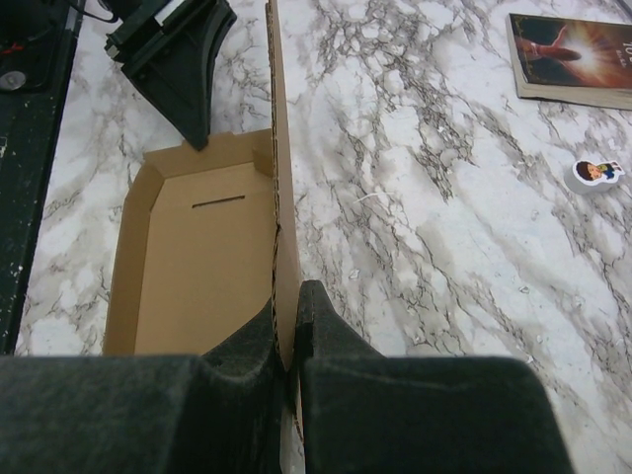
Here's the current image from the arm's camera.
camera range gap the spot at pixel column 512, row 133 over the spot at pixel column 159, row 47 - 4.0 inches
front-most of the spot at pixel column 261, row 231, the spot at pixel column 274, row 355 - The spot at pixel column 274, row 355
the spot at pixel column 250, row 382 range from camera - 1.7 inches
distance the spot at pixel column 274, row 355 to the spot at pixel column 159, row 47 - 12.2 inches
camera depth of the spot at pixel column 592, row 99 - 16.6 inches
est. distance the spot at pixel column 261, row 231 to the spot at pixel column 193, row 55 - 6.1 inches
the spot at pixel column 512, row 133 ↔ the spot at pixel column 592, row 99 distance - 4.1 inches
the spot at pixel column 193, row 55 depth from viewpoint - 12.6 inches
